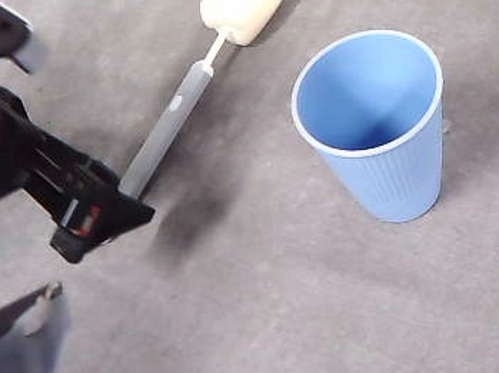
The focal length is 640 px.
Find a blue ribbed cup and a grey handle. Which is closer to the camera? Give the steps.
Blue ribbed cup: pixel (365, 99), depth ~ 40.2 cm
Grey handle: pixel (143, 167), depth ~ 49.6 cm
Compare the depths: 40.2 < 49.6
Answer: blue ribbed cup
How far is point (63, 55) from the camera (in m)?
0.601
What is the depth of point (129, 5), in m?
0.609
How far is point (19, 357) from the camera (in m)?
0.108
